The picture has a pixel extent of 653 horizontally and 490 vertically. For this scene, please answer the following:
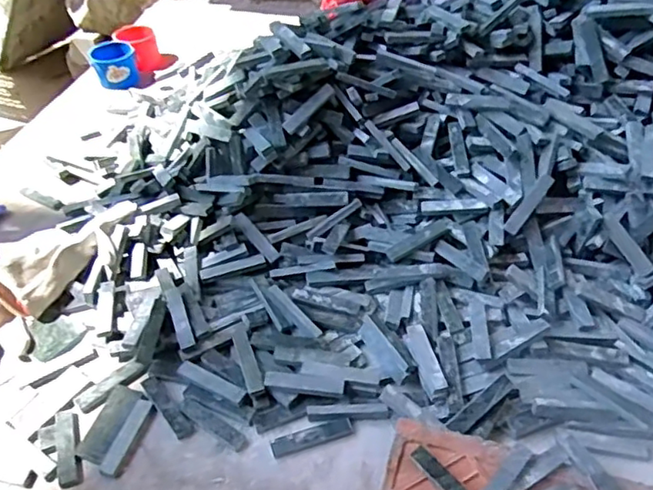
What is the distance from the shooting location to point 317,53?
0.586m

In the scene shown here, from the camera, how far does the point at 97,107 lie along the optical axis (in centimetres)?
78.9

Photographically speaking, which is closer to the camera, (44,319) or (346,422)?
(346,422)

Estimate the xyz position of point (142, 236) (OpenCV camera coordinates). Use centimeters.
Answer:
(-17.4, -0.8, 56.6)

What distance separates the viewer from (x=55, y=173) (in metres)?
0.679

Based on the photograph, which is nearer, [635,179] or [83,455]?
[83,455]

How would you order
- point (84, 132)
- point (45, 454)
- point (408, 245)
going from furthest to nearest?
point (84, 132) → point (408, 245) → point (45, 454)

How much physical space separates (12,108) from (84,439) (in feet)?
4.219

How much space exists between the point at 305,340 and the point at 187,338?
0.099m

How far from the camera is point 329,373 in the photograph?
478 mm

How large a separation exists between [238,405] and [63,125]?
483mm

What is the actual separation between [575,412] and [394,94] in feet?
1.093

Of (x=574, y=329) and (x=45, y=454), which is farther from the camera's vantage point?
(x=574, y=329)

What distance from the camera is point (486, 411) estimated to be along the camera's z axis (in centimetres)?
44.6

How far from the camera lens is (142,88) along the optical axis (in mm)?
817

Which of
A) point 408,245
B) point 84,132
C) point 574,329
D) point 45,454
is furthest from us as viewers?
point 84,132

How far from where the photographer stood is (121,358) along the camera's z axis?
501mm

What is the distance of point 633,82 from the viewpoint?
572mm

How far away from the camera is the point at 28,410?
1.535 ft

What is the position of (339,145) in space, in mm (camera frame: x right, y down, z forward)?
(13, -103, 613)

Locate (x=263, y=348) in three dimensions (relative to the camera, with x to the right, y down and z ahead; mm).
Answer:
(-53, 87, 500)

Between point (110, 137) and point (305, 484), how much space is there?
48.9 centimetres

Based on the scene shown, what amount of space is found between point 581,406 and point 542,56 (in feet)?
1.129
